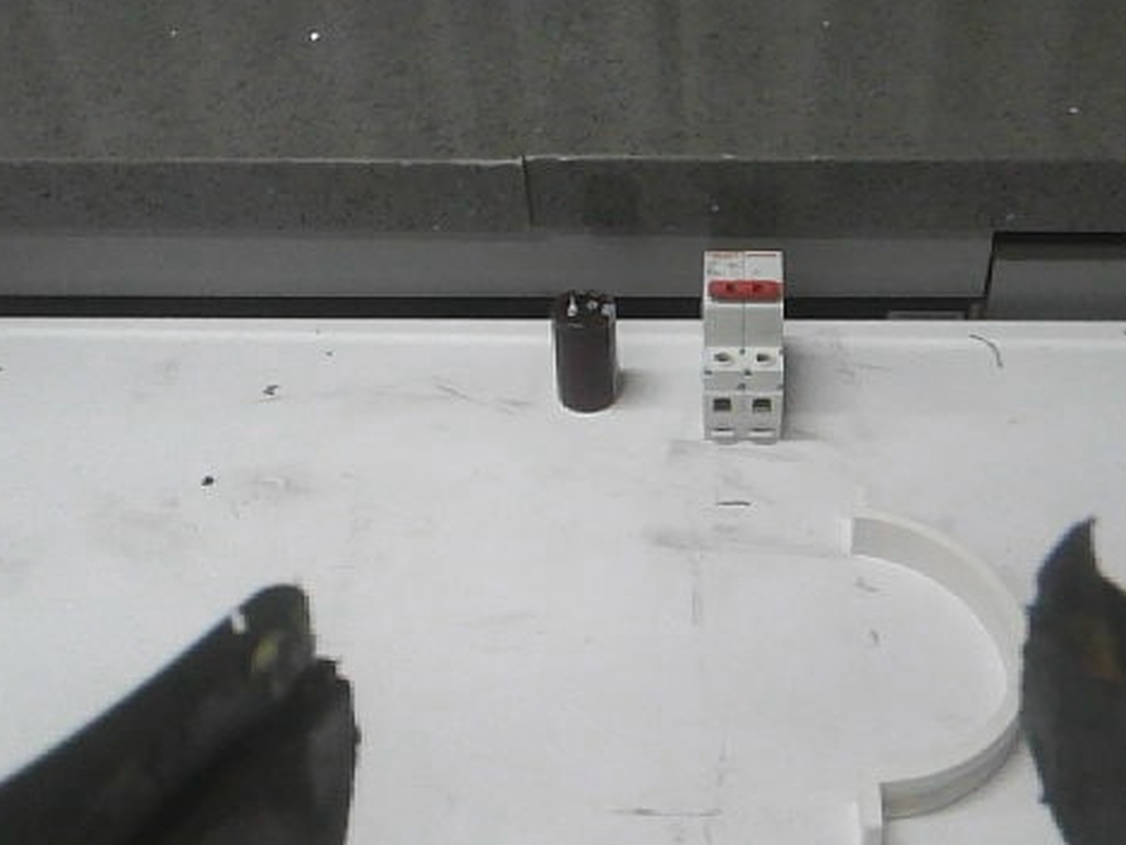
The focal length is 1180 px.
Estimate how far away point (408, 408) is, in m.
0.563
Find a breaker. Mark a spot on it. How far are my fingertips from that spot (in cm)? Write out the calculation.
Where the fingertips would meet: at (683, 662), depth ≈ 11.7 cm
Breaker: at (743, 281), depth ≈ 51.0 cm
Forward = object depth - fingertip depth = 51.0 - 11.7 = 39.3 cm
Right of the fingertips ≈ 3.6 cm
Down from the fingertips ≈ -5.7 cm
Total distance = √(forward² + right² + down²) = √(39.3² + 3.6² + (-5.7)²) = 39.9 cm
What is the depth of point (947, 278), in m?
0.597
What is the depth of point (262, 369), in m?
0.591
